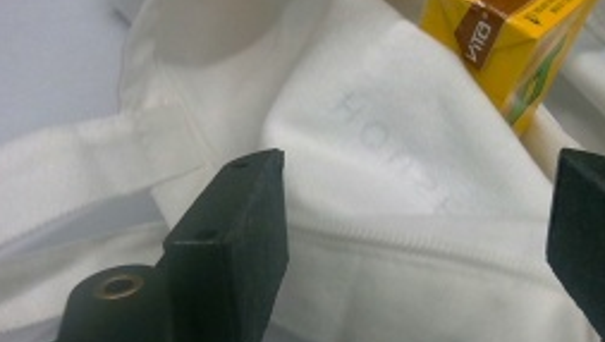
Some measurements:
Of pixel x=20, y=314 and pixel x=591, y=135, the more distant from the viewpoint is pixel x=591, y=135.
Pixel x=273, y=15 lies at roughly 20 centimeters from the camera.
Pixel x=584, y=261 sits 9 centimeters from the camera.
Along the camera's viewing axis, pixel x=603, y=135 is 25 centimeters out.
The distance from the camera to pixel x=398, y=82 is 17 centimeters.
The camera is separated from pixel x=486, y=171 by 16 centimeters.
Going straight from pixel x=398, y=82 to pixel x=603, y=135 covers 15 centimeters.
